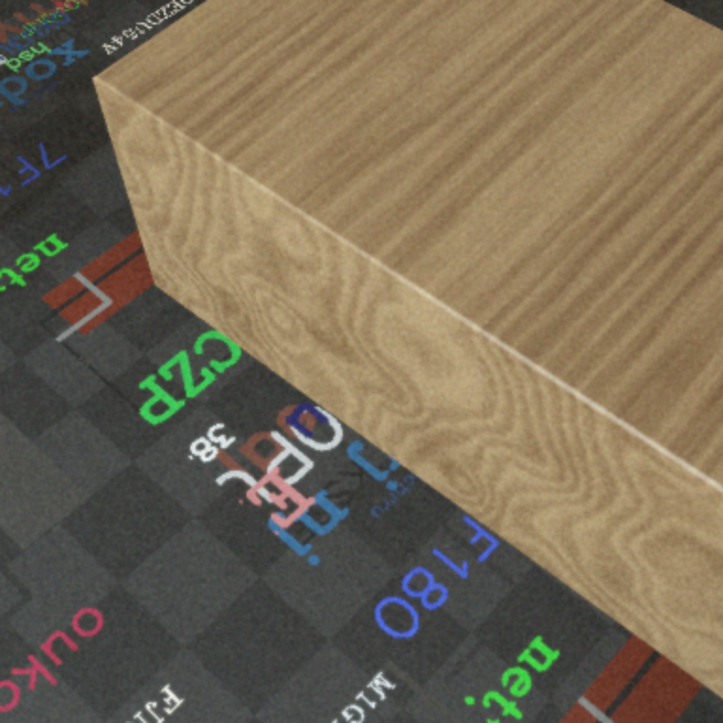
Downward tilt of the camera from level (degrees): 56°
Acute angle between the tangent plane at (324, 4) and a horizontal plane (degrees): 0°
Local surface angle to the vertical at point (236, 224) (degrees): 0°
